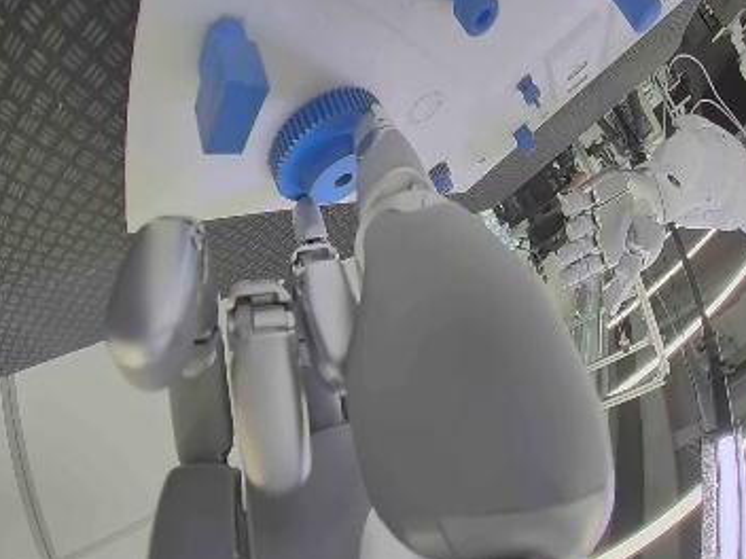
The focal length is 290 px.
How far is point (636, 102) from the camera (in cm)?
57.2
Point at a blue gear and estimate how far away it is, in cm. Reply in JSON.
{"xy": [314, 153], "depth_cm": 11.7}
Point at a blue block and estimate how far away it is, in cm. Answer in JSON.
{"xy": [232, 79], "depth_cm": 5.4}
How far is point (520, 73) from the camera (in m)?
0.180
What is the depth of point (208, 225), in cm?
14.4
